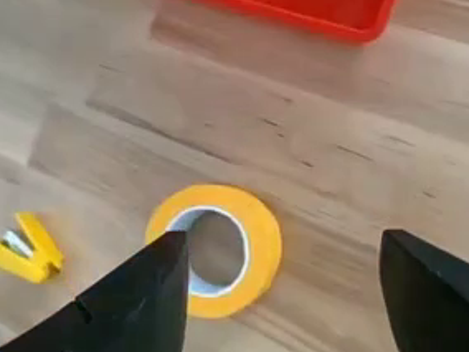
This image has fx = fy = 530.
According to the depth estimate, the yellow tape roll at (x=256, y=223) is 9.6 inches from the camera.
